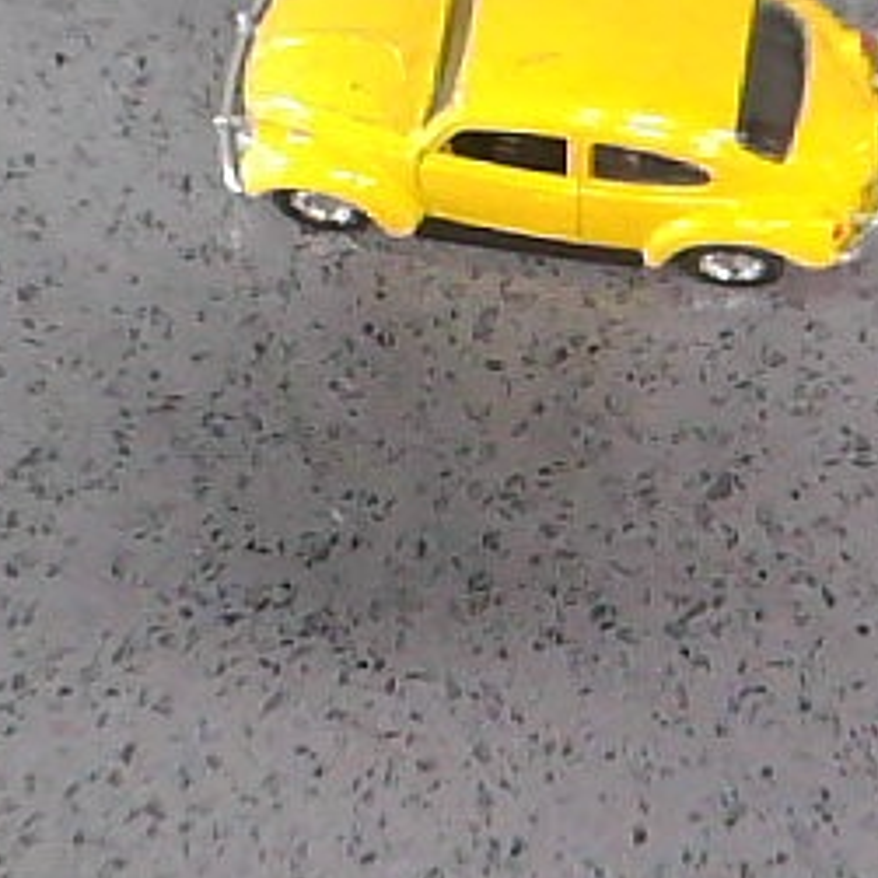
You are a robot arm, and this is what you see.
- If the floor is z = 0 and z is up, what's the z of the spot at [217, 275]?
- Its height is 0.0 cm.
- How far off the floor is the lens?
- The camera is at 26.9 cm.
